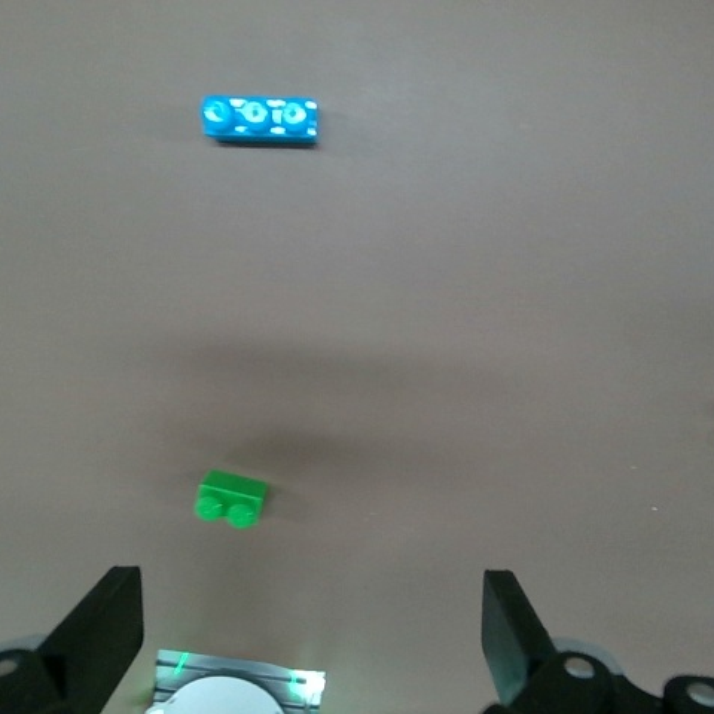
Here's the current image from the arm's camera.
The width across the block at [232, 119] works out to 3.7 cm.
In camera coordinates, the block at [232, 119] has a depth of 48.0 cm.
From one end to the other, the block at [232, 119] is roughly 9.6 cm.
